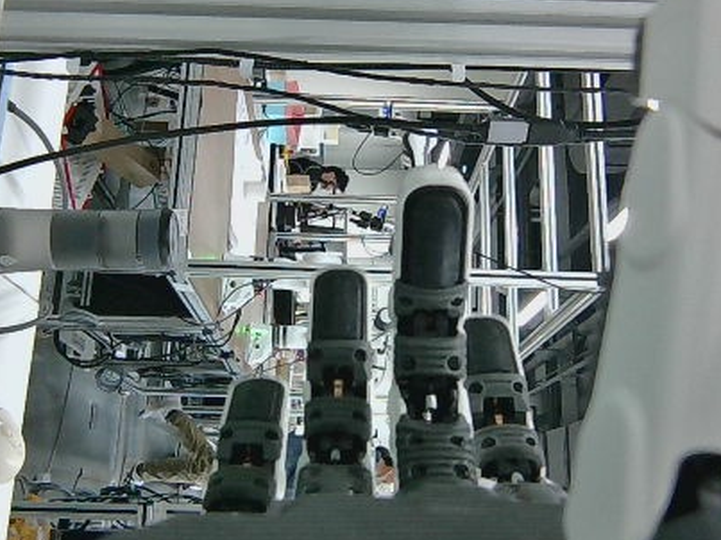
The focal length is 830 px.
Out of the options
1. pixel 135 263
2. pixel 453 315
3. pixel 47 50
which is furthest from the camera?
pixel 135 263

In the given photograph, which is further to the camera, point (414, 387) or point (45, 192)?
point (45, 192)

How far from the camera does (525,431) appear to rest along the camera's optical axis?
0.723ft

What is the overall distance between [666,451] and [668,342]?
0.01 metres

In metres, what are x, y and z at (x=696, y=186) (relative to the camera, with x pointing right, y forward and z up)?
(0.035, 0.088, 0.009)

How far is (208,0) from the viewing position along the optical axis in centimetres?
49.6

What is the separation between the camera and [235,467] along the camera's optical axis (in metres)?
0.23

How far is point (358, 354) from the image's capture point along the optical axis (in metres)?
0.23

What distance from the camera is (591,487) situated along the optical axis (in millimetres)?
95

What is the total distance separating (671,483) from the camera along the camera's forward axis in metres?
0.09

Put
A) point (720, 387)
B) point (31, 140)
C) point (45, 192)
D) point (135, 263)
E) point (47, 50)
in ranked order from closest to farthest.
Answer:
point (720, 387)
point (47, 50)
point (135, 263)
point (31, 140)
point (45, 192)

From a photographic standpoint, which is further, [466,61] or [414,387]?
[466,61]

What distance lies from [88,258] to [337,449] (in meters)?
0.79

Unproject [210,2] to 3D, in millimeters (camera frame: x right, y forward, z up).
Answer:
(-90, 495, 160)

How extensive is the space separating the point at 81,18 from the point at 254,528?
17.65 inches

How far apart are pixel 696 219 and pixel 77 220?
0.93 metres

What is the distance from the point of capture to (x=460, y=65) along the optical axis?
51.9 centimetres

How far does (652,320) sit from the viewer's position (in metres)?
0.09

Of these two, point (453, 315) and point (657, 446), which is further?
point (453, 315)

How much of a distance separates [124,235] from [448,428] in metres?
0.79

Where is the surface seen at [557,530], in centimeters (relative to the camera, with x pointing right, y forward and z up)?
(2.6, 11.0, -3.4)

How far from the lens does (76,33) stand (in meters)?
0.49
